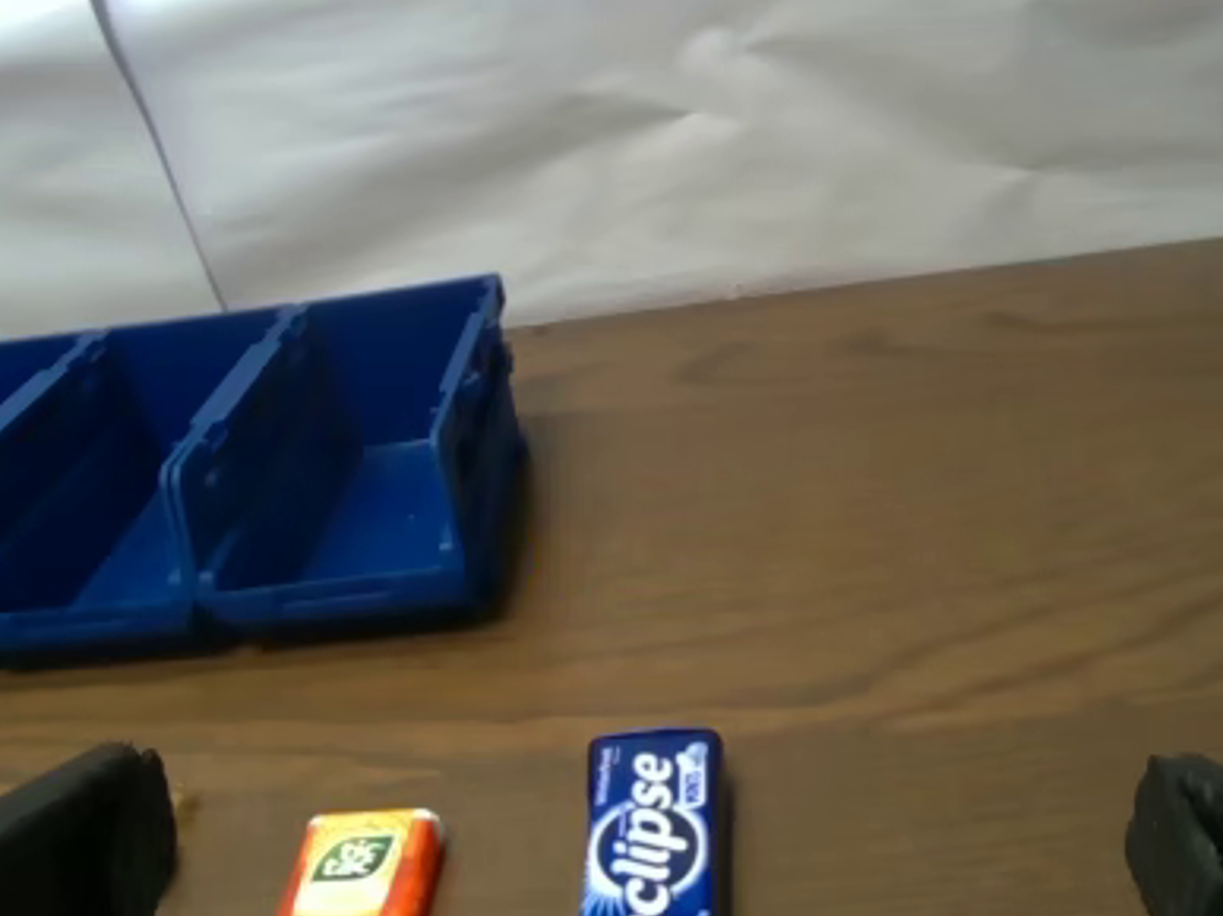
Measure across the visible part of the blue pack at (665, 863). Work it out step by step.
Actual span ≈ 3.3 cm
Endpoints: (586, 863), (718, 863)
Span in the image = 718 - 586 = 132 px
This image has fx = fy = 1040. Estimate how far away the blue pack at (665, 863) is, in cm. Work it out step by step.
Depth = focal length × actual span / span in the image = 1040 × 3.3 / 132 = 26.0 cm
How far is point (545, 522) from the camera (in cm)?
44.4
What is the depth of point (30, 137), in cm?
56.2
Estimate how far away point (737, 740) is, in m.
0.323
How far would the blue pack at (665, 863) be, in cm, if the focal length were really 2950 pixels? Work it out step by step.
Depth = focal length × actual span / span in the image = 2950 × 3.3 / 132 = 73.8 cm
